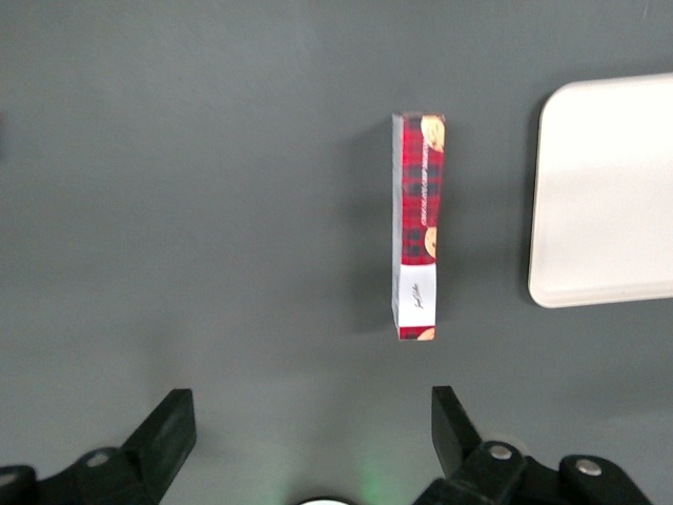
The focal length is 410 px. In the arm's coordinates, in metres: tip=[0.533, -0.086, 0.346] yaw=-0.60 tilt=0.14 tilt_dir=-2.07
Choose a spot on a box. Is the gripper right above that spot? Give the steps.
Box: pixel (417, 226)
Where the gripper would land: (323, 215)
Offset right in the image: about 0.095 m
Offset up in the image: about 0.006 m, after correcting for the viewing angle (in raw pixels, the point is below the landing spot)
Image right, in the arm's axes = (cos(yaw), sin(yaw)) = (cos(-0.60), sin(-0.60)) = (0.825, -0.565)
Image up, in the arm's axes = (-sin(yaw), cos(yaw)) = (0.565, 0.825)
Move = offset right * image right + offset up * image up = 0.095 * (0.825, -0.565) + 0.006 * (0.565, 0.825) = (0.082, -0.049) m
Goal = tip + move = (0.533, -0.086) + (0.082, -0.049) = (0.615, -0.135) m
Length of the move = sqrt(0.082^2 + (-0.049)^2) = 0.096 m
Lined up (within 0.02 m)? 0.096 >= 0.02, so no
